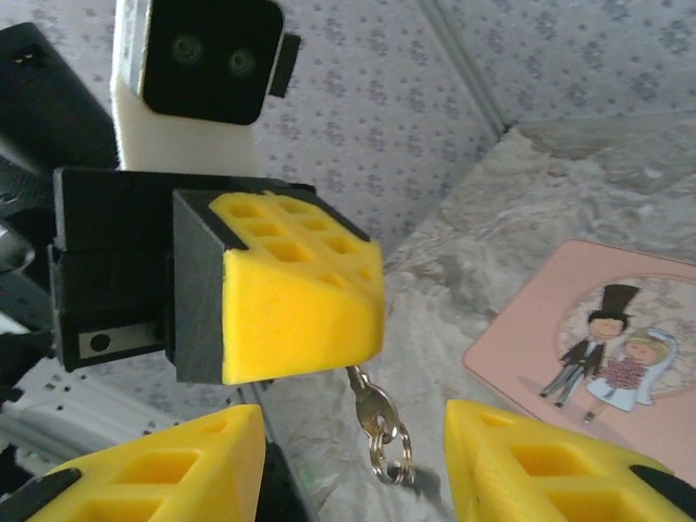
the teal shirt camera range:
No teal shirt in this image.
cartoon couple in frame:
Yes.
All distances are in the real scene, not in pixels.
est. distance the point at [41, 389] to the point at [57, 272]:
14.6 inches.
